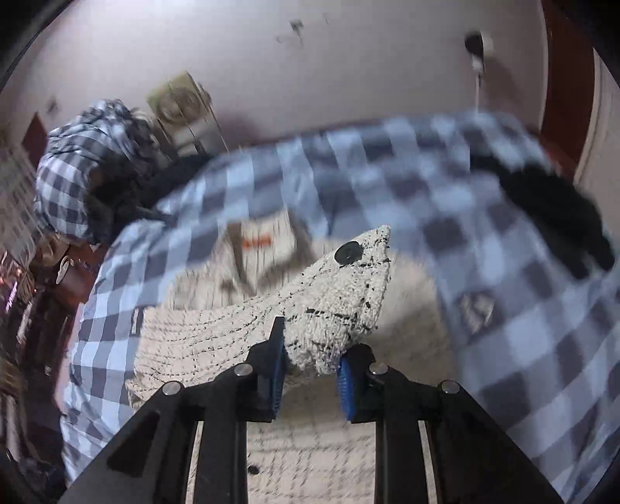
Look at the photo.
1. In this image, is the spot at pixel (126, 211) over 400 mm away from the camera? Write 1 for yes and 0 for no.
1
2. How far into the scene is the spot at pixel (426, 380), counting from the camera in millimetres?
Approx. 239 mm
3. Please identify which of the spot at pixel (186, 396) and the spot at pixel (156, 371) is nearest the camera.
The spot at pixel (186, 396)
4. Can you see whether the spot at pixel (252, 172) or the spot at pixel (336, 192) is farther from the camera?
The spot at pixel (252, 172)
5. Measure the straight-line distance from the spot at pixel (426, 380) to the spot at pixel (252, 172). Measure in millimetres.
Approx. 632 mm
